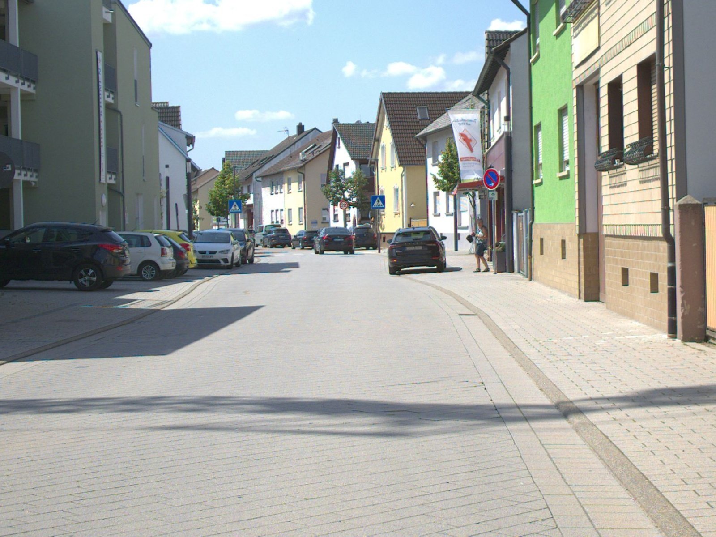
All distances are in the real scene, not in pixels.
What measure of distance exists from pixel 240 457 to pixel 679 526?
10.6 feet

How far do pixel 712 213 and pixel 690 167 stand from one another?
2.15ft

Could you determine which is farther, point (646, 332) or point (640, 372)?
point (646, 332)

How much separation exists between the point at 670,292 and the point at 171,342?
6728 millimetres

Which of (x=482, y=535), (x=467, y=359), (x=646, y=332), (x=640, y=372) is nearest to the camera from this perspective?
(x=482, y=535)

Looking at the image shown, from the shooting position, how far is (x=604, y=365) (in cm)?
1567

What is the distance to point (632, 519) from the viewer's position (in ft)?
25.6

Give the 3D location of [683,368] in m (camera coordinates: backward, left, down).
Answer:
(-15.05, -3.20, 0.97)

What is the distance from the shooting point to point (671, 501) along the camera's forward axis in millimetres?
8012

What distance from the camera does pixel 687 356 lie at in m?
16.1

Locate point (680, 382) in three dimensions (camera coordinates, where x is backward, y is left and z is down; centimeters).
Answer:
(-1377, -290, 102)

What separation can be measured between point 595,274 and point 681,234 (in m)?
9.93

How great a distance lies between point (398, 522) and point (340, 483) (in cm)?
114

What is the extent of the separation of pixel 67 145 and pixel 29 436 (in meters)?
43.9

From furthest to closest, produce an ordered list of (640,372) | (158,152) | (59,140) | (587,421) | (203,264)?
(158,152) > (59,140) > (203,264) > (640,372) > (587,421)

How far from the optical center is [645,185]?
21.6 metres

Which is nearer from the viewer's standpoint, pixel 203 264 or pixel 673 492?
pixel 673 492

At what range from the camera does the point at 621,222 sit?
23887mm

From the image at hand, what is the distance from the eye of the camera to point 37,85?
52028 mm

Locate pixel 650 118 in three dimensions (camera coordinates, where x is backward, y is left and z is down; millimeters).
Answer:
(-20892, -3989, -2029)

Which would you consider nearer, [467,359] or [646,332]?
[467,359]

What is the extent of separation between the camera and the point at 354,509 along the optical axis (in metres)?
7.99

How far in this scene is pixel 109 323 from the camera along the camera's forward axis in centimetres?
2510
